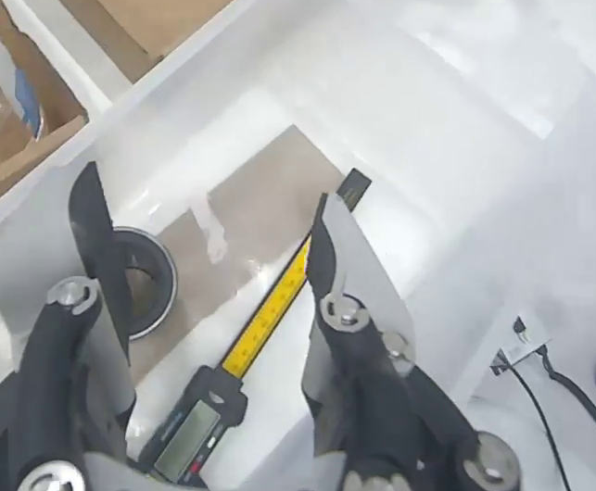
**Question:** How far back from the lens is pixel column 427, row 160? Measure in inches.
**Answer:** ~11.4 inches

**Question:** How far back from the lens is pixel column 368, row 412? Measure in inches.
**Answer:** ~3.1 inches

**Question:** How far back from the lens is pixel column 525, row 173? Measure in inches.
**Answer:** ~9.4 inches

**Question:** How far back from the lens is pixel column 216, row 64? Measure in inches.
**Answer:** ~8.9 inches

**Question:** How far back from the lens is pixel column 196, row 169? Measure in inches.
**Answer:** ~11.1 inches

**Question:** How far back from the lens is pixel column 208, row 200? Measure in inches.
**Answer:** ~11.0 inches

